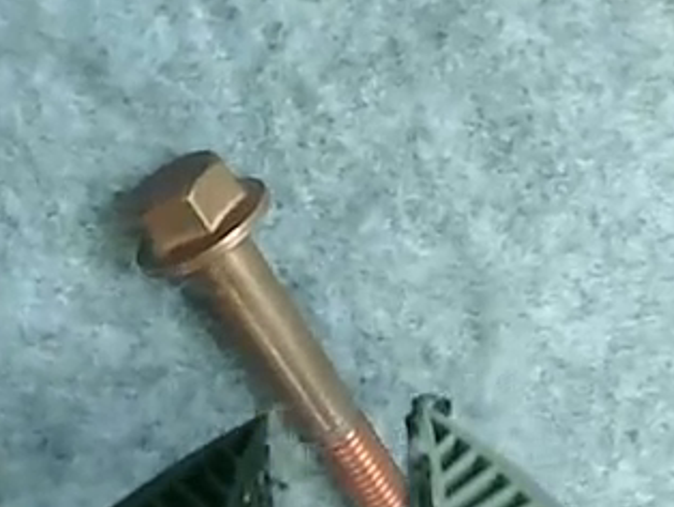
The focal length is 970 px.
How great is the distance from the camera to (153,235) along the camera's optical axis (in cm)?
13.2

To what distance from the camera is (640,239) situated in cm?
16.0

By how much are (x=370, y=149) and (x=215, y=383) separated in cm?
4.4

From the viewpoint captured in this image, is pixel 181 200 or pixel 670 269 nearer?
pixel 181 200

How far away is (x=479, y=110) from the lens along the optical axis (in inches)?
5.84

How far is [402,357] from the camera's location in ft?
0.52

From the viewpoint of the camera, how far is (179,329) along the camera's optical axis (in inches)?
5.83

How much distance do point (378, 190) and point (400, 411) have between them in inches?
1.50

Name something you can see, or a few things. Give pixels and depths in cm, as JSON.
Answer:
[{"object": "copper bolt", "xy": [265, 327], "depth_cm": 14.0}]

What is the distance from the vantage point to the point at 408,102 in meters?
0.14

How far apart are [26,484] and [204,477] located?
5.1 centimetres

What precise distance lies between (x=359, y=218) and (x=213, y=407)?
38 mm

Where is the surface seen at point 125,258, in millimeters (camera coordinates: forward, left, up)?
(144, 32, -1)

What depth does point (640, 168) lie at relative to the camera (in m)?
0.16

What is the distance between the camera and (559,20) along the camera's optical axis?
5.76 inches

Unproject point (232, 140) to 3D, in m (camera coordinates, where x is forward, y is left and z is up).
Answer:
(0.142, 0.015, 0.016)

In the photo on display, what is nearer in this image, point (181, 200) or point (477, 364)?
point (181, 200)

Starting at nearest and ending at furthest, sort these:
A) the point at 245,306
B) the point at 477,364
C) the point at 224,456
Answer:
the point at 224,456, the point at 245,306, the point at 477,364
